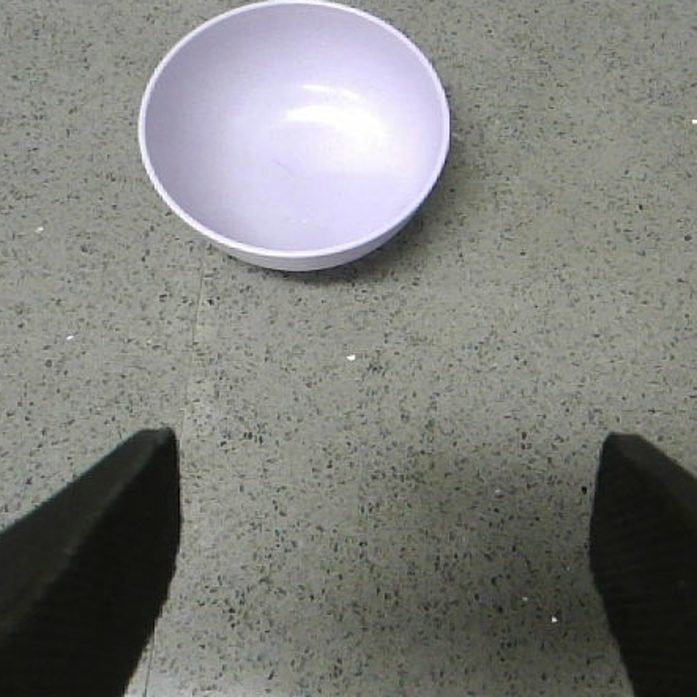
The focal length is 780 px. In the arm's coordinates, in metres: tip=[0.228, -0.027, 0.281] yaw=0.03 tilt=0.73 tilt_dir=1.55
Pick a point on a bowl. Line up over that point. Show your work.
Bowl: pixel (295, 130)
Where the gripper would land: (353, 553)
Offset right in the picture ≈ -0.035 m
Offset up in the picture ≈ 0.200 m
Picture right, in the arm's axes = (cos(yaw), sin(yaw)) = (cos(0.03), sin(0.03)) = (1.000, 0.030)
Picture up, in the arm's axes = (-sin(yaw), cos(yaw)) = (-0.030, 1.000)
Move = offset right · picture right + offset up · picture up = -0.035 · (1.000, 0.030) + 0.200 · (-0.030, 1.000) = (-0.041, 0.199) m
Target = tip + move = (0.228, -0.027) + (-0.041, 0.199) = (0.187, 0.172) m
Length of the move = √((-0.041)² + 0.199²) = 0.203 m
Lined up before the move (within 0.02 m)? 0.203 ≥ 0.02, so no
